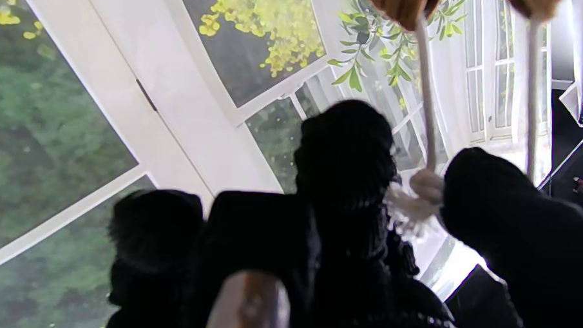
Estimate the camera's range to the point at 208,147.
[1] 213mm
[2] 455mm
2
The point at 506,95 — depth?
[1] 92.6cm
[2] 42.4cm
1
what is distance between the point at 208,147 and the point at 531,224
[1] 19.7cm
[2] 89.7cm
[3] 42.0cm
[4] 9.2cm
3
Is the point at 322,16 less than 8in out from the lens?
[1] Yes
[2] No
2
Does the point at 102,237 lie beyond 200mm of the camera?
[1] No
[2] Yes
2
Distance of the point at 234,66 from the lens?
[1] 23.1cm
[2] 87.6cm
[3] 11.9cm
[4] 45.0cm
4
